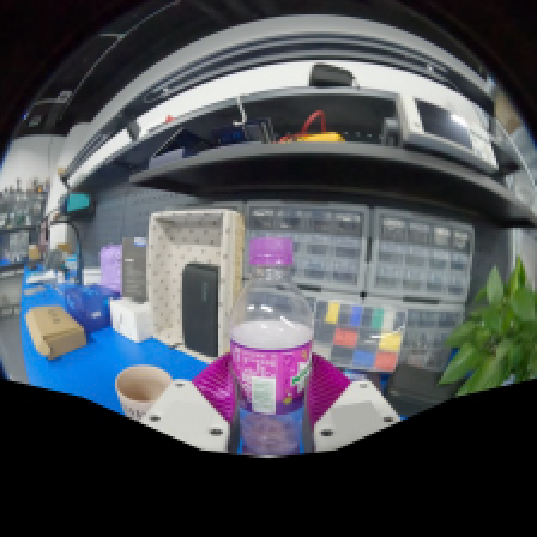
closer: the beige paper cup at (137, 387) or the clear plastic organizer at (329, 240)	The beige paper cup.
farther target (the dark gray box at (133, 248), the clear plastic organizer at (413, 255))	The dark gray box.
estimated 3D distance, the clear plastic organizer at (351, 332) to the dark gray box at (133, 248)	62.9 cm.
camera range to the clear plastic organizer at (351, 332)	36.9 cm.
